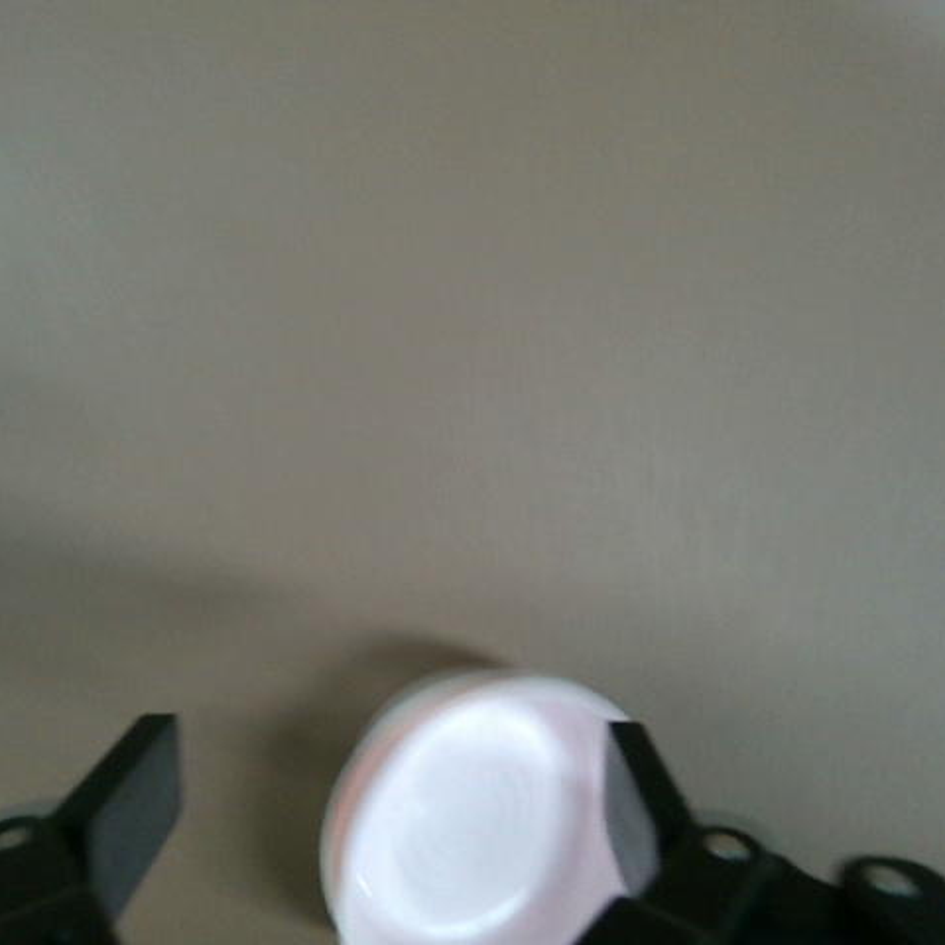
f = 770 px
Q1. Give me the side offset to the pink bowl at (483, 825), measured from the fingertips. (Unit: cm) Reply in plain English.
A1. Looks like 2.5 centimetres right.

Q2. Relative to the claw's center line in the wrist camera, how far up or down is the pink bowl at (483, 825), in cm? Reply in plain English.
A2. A correction of 6.6 centimetres down.

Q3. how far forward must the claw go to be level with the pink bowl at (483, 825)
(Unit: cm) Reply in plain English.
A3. The pink bowl at (483, 825): 9.4 centimetres.

